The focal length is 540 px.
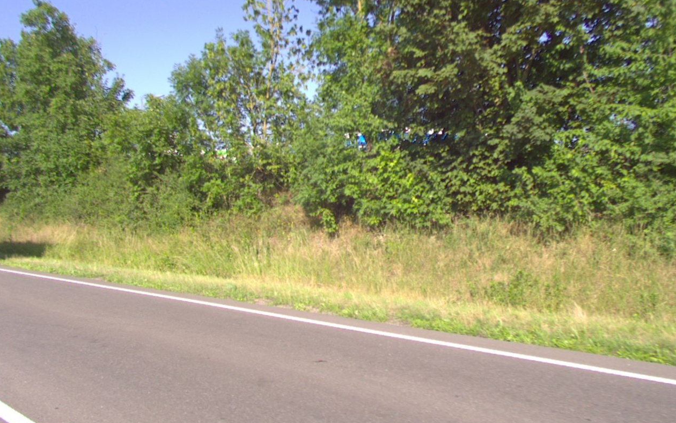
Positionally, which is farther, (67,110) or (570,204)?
(67,110)

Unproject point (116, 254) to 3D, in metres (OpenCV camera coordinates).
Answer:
(-7.22, 1.38, 17.29)

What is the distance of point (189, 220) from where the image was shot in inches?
673

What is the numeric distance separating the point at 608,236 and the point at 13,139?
29.1 m

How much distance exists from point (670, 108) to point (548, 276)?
3410mm

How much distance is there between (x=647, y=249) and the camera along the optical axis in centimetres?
876

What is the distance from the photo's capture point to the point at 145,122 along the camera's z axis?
1823 centimetres

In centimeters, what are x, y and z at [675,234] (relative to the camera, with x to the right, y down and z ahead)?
(512, 34, 827)

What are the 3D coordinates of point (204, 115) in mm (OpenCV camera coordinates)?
(-4312, -3013, 17078)

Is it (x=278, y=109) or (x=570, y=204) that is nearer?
(x=570, y=204)

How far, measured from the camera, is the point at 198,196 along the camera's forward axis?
56.5ft

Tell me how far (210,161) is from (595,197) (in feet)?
35.0

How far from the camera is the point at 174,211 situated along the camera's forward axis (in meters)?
17.3

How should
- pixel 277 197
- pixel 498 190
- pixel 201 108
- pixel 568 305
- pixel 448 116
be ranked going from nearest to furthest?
pixel 568 305, pixel 498 190, pixel 448 116, pixel 277 197, pixel 201 108

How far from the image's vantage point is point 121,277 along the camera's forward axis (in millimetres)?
12551

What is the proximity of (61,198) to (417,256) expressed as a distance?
60.0 feet

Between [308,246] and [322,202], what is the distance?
1147 millimetres

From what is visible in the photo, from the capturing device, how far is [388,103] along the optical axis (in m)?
14.1

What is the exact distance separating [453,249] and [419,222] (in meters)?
1.13

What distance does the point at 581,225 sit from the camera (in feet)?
32.2

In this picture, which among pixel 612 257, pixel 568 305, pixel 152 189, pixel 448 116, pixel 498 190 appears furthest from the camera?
pixel 152 189

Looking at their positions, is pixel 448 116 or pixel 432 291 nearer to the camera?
pixel 432 291

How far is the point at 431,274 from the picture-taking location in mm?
10105
